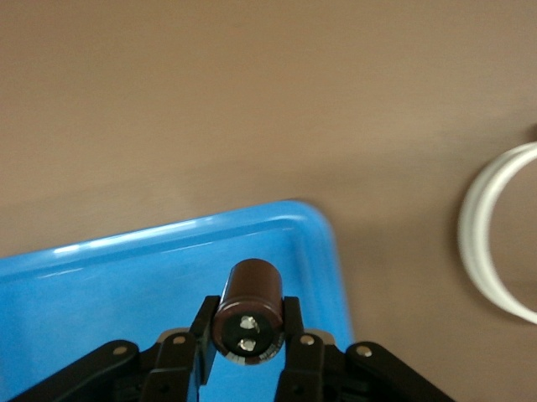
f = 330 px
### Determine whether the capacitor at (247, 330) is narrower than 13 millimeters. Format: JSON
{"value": false}

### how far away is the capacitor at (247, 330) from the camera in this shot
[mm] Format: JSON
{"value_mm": 133}

